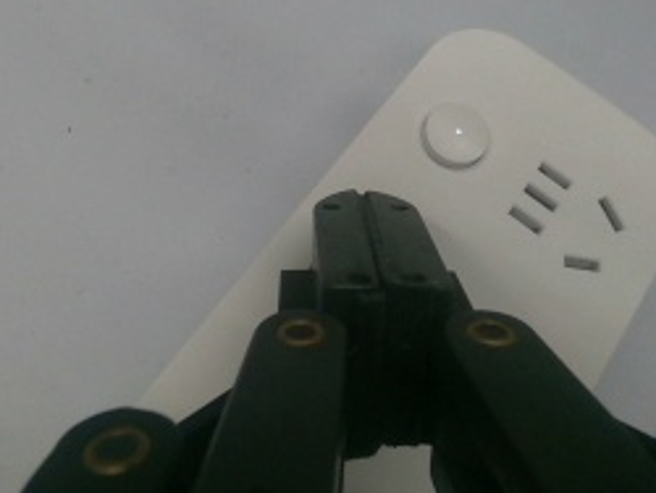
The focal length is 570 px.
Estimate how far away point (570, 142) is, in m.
0.126
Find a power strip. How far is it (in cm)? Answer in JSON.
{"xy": [541, 184], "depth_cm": 12.2}
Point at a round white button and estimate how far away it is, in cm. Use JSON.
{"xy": [452, 132], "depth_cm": 12.3}
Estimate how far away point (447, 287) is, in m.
0.075
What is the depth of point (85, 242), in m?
0.139
